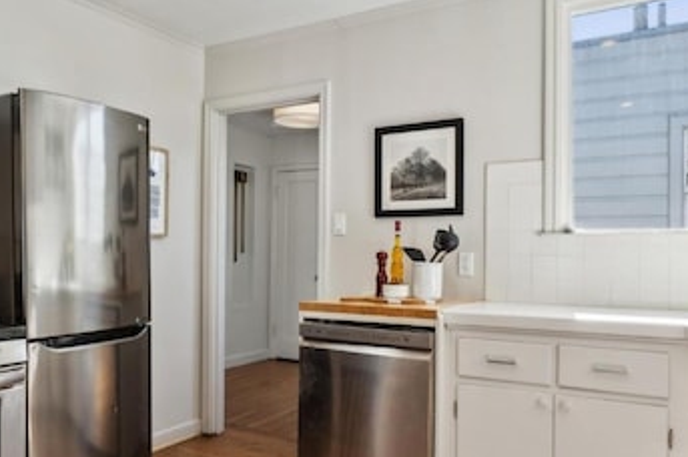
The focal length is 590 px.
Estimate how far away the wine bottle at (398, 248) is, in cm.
292.6
